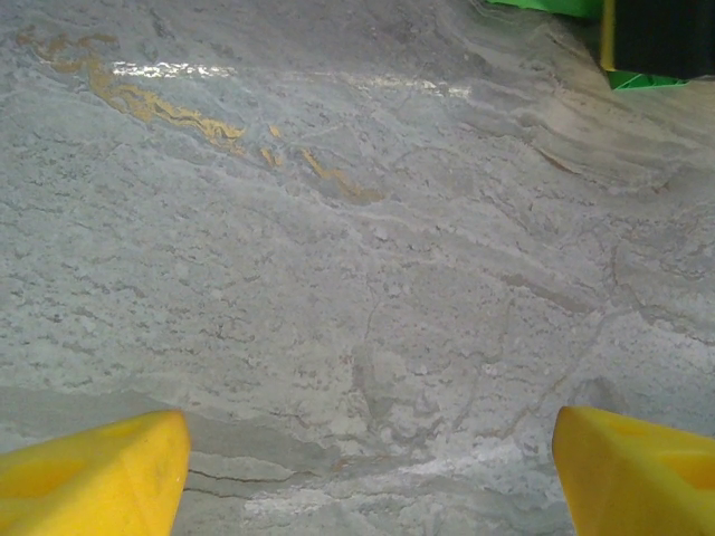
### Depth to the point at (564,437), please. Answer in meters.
0.09 m

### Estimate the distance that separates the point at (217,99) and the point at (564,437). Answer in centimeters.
14 cm

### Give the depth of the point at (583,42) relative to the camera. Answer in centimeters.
20 cm

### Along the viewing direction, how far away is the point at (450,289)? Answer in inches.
7 in

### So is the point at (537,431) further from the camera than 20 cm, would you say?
No

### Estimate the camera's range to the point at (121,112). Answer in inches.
6 in

